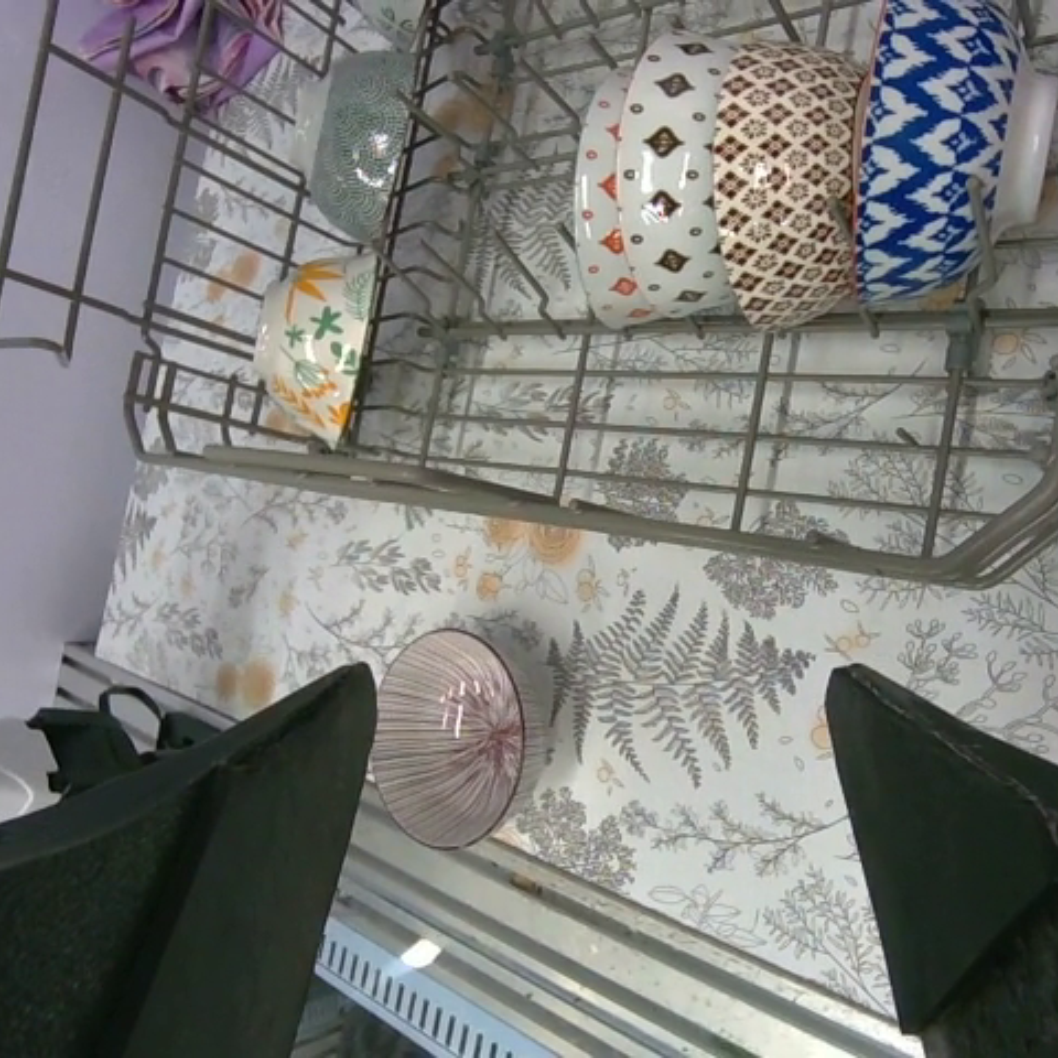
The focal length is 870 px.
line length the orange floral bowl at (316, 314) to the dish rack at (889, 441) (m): 0.31
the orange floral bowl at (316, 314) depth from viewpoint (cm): 47
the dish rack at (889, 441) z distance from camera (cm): 37
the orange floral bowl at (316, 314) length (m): 0.10
